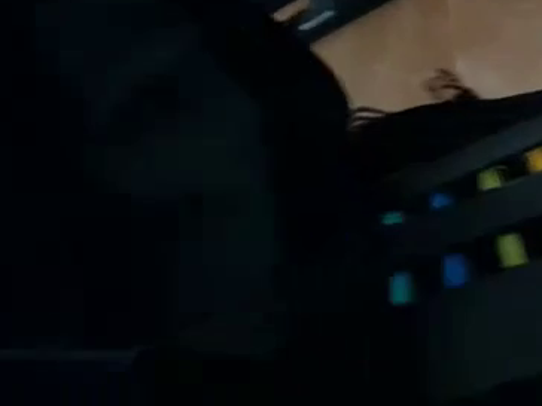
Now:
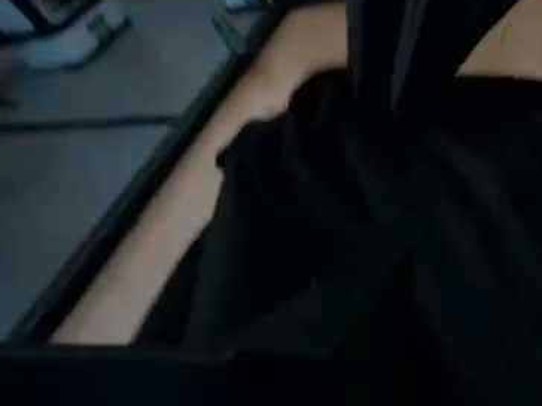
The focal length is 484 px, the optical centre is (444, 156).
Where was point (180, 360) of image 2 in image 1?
on the gripper
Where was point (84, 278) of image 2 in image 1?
out of view
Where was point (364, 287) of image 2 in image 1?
on the gripper
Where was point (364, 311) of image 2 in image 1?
on the gripper
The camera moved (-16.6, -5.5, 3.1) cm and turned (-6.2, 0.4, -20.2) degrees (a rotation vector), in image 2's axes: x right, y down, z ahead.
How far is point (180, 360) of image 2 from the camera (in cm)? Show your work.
Same point in image 1: it moves with the camera, so can't triangulate
Depth ≈ 3.5 cm
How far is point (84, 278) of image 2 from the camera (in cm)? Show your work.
Same point in image 1: out of view, so can't triangulate
Depth ≈ 39.1 cm
